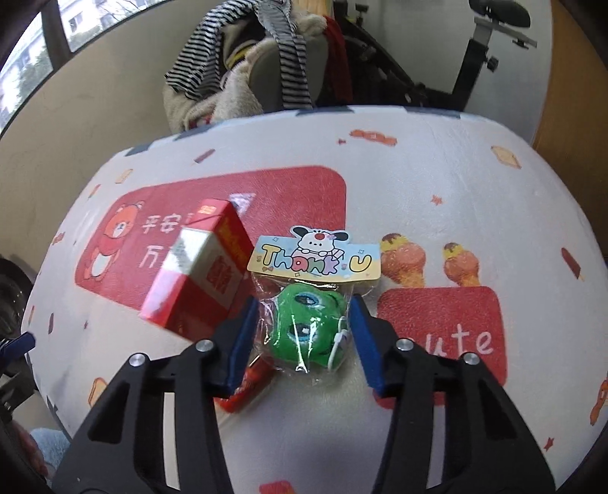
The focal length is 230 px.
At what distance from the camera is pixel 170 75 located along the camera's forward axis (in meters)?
0.587

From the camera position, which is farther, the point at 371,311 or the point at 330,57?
the point at 330,57

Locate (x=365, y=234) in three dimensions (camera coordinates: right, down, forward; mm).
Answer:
(47, -7, 177)

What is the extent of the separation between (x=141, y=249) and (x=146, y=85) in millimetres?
956

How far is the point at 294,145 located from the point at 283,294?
0.217 m

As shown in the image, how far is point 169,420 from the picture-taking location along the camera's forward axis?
0.109m

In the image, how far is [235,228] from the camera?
0.499ft

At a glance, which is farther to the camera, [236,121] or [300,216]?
[236,121]

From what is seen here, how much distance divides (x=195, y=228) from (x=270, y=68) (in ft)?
1.689

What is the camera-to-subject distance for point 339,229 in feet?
0.605

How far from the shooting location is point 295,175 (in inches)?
9.33

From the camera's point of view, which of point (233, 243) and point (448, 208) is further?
point (448, 208)

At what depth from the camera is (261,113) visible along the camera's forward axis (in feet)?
1.613

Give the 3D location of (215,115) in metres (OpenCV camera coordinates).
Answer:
(-0.247, -0.354, 0.546)

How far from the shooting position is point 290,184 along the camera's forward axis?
23.0 cm

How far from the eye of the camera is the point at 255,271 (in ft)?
0.459

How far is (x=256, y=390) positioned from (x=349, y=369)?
57 millimetres

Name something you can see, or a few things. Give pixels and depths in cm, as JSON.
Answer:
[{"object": "red-and-white box", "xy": [198, 266], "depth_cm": 12.2}, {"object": "green toy packet", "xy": [310, 327], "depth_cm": 10.9}, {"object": "small red wrapper", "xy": [247, 391], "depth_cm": 11.6}]
